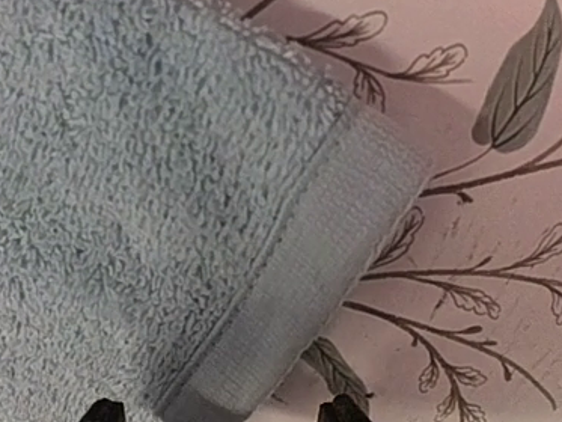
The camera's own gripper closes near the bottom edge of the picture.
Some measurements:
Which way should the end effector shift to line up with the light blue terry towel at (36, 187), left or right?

For the light blue terry towel at (36, 187), it's left.

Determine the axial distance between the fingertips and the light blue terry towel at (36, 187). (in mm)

That'd be 21 millimeters.

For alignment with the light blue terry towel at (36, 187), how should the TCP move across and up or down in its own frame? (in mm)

The sideways and vertical offset from the gripper's axis to the light blue terry towel at (36, 187) is 35 millimeters to the left and 42 millimeters up.

